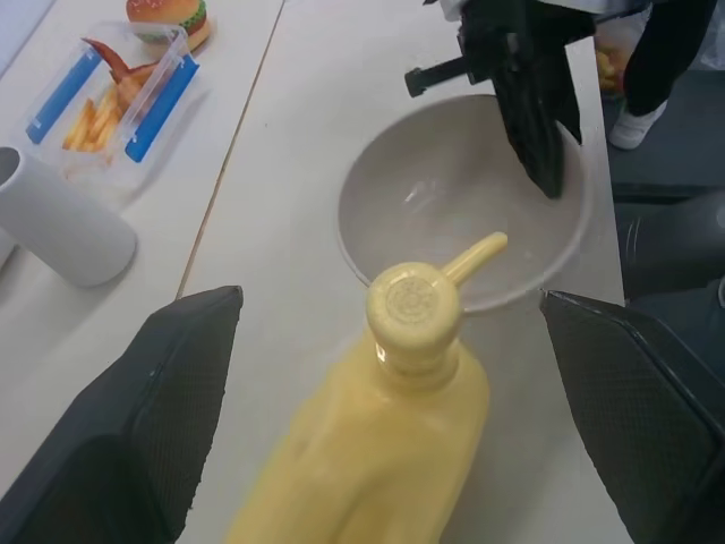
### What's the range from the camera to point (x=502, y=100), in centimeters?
Approximately 23.1 cm.

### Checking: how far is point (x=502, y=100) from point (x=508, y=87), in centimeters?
About 0.8 cm, straight-line.

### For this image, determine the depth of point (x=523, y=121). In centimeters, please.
It's 22.6 cm away.

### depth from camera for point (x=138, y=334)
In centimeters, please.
The camera is 7.2 cm from point (x=138, y=334).

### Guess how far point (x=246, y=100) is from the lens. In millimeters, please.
Point (x=246, y=100) sits about 504 mm away.

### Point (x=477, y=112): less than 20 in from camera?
yes

